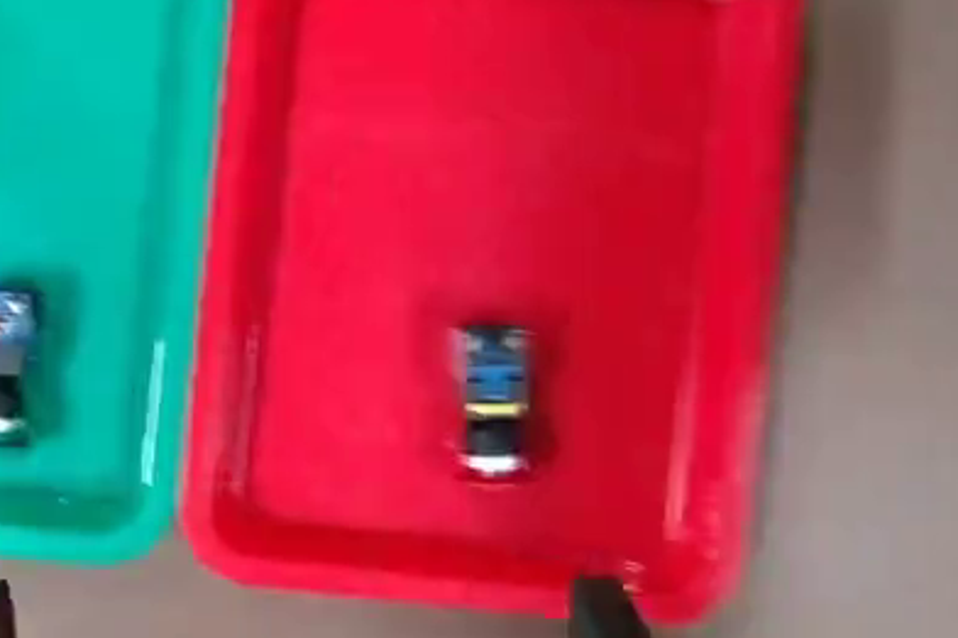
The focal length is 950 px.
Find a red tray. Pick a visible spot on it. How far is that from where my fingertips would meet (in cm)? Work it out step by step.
Where the fingertips would meet: at (300, 583), depth ≈ 15.6 cm
Red tray: at (509, 106), depth ≈ 46.5 cm
Forward = object depth - fingertip depth = 46.5 - 15.6 = 30.9 cm
Right of the fingertips ≈ 8.6 cm
Down from the fingertips ≈ -12.6 cm
Total distance = √(forward² + right² + down²) = √(30.9² + 8.6² + (-12.6)²) = 34.5 cm
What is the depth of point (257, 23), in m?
0.437
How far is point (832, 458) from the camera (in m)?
0.468
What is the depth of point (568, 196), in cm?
46.5
